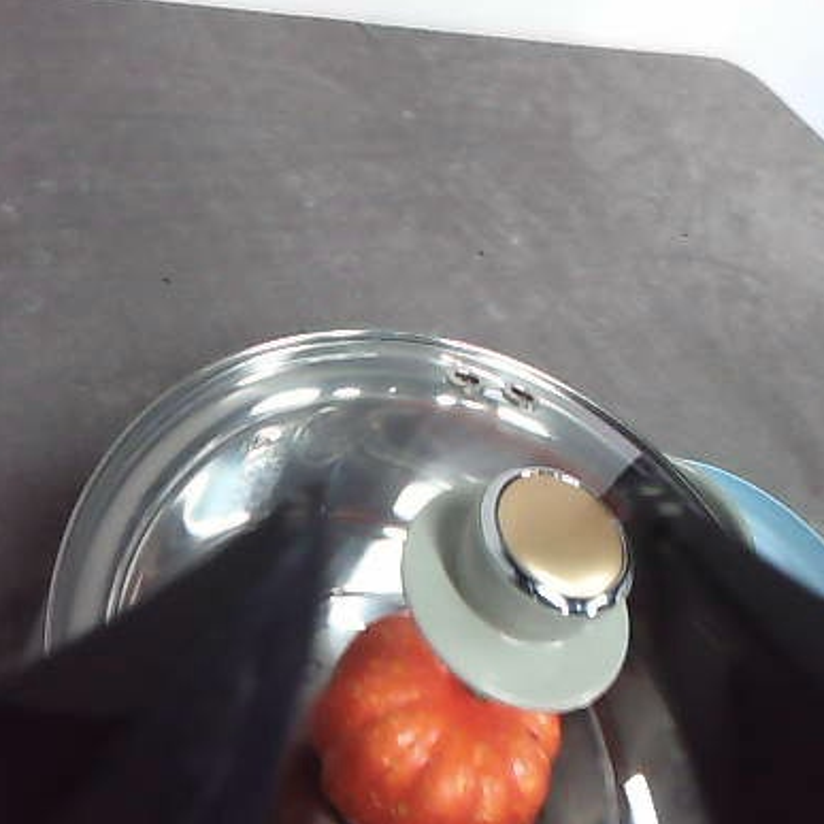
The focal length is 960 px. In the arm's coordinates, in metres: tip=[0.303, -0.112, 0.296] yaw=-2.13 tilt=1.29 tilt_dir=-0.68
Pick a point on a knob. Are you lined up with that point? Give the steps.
Knob: pixel (541, 571)
Spot straight below the gripper: below the picture
Gap right in the picture ≈ 0.052 m
Gap up in the picture ≈ 0.066 m
Picture right, in the arm's axes = (cos(yaw), sin(yaw)) = (cos(-2.13), sin(-2.13)) = (-0.531, -0.848)
Picture up, in the arm's axes = (-sin(yaw), cos(yaw)) = (0.848, -0.531)
Move = gap right · picture right + gap up · picture up = 0.052 · (-0.531, -0.848) + 0.066 · (0.848, -0.531) = (0.028, -0.079) m
New position = tip + move = (0.303, -0.112) + (0.028, -0.079) = (0.331, -0.191) m
Length of the move = √(0.028² + (-0.079)²) = 0.084 m
Lined up (within 0.02 m)? 0.084 ≥ 0.02, so no
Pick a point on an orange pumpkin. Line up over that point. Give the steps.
Orange pumpkin: pixel (426, 742)
Spot straight below the gripper: below the picture
Gap right in the picture ≈ 0.051 m
Gap up in the picture ≈ 0.065 m
Picture right, in the arm's axes = (cos(yaw), sin(yaw)) = (cos(-2.13), sin(-2.13)) = (-0.531, -0.848)
Picture up, in the arm's axes = (-sin(yaw), cos(yaw)) = (0.848, -0.531)
Move = gap right · picture right + gap up · picture up = 0.051 · (-0.531, -0.848) + 0.065 · (0.848, -0.531) = (0.028, -0.078) m
New position = tip + move = (0.303, -0.112) + (0.028, -0.078) = (0.331, -0.190) m
Length of the move = √(0.028² + (-0.078)²) = 0.083 m
Lined up before moving (within 0.02 m)? 0.083 ≥ 0.02, so no
